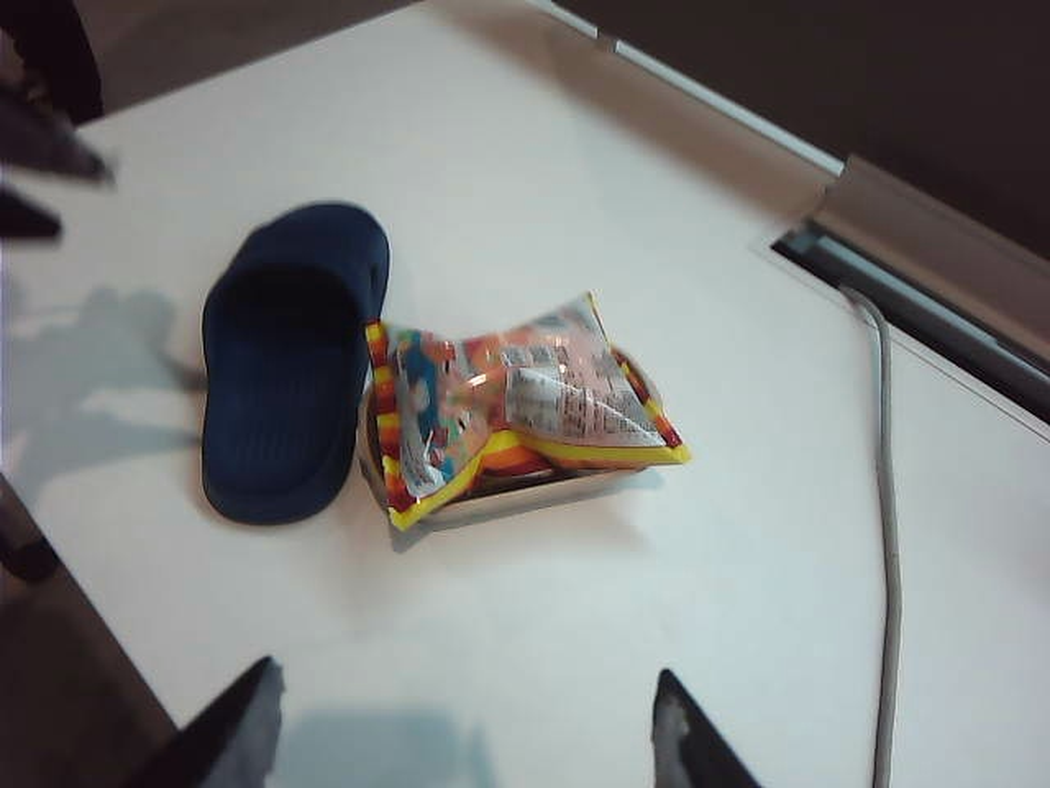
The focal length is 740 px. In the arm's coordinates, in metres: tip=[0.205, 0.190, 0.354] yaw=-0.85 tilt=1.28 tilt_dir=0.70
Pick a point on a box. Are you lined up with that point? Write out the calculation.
Box: at (534, 490)
Where the gripper would land if lowered vertically: below the picture
Offset right in the picture ≈ 0.019 m
Offset up in the picture ≈ 0.212 m
Picture right, in the arm's axes = (cos(yaw), sin(yaw)) = (cos(-0.85), sin(-0.85)) = (0.660, -0.751)
Picture up, in the arm's axes = (-sin(yaw), cos(yaw)) = (0.751, 0.660)
Move = offset right * picture right + offset up * picture up = 0.019 * (0.660, -0.751) + 0.212 * (0.751, 0.660) = (0.172, 0.126) m
Target = tip + move = (0.205, 0.190) + (0.172, 0.126) = (0.377, 0.316) m
Length of the move = sqrt(0.172^2 + 0.126^2) = 0.213 m
Lined up (within 0.02 m)? 0.213 >= 0.02, so no
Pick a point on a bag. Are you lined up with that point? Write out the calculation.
Bag: at (511, 403)
Where the gripper would land if lowered vertically: below the picture
Offset right in the picture ≈ 0.003 m
Offset up in the picture ≈ 0.235 m
Picture right, in the arm's axes = (cos(yaw), sin(yaw)) = (cos(-0.85), sin(-0.85)) = (0.660, -0.751)
Picture up, in the arm's axes = (-sin(yaw), cos(yaw)) = (0.751, 0.660)
Move = offset right * picture right + offset up * picture up = 0.003 * (0.660, -0.751) + 0.235 * (0.751, 0.660) = (0.178, 0.153) m
Target = tip + move = (0.205, 0.190) + (0.178, 0.153) = (0.383, 0.343) m
Length of the move = sqrt(0.178^2 + 0.153^2) = 0.235 m
Lined up (within 0.02 m)? 0.235 >= 0.02, so no
